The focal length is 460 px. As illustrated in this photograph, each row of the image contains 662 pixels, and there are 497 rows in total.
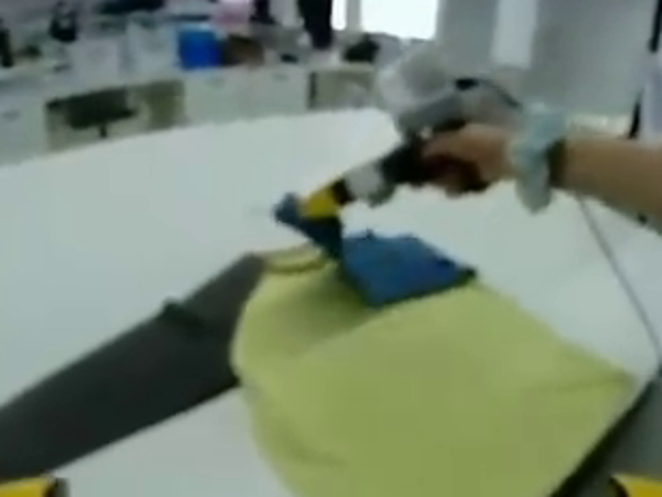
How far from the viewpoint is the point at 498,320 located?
504 mm

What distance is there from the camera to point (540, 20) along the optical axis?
14.613ft

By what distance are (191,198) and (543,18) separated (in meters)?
5.264

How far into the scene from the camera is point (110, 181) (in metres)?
0.814

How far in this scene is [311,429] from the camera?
1.147 feet

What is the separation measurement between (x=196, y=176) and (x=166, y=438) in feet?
1.984

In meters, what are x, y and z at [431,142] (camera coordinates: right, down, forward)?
(0.087, -0.094, 0.384)

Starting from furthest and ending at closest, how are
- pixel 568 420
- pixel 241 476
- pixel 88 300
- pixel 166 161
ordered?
1. pixel 166 161
2. pixel 88 300
3. pixel 568 420
4. pixel 241 476

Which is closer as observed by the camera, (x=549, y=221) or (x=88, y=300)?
(x=88, y=300)

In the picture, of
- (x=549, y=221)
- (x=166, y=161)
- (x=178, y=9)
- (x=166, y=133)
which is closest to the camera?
(x=549, y=221)

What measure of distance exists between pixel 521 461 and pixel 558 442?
1.90 inches

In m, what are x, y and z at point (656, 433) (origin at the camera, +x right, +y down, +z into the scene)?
(0.340, 0.183, 0.355)

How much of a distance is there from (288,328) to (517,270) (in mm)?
351

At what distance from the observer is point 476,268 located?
595 mm

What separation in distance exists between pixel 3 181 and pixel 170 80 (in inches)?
68.24

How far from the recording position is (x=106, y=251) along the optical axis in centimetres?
58.1

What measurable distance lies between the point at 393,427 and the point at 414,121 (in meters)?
0.260

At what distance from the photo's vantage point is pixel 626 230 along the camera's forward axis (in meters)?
0.805

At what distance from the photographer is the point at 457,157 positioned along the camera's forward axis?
38.9 cm

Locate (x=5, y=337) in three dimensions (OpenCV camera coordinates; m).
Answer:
(-0.365, 0.090, 0.408)

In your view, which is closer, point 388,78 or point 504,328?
point 388,78

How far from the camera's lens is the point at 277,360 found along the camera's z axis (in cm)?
41.8

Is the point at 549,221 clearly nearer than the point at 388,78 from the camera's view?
No
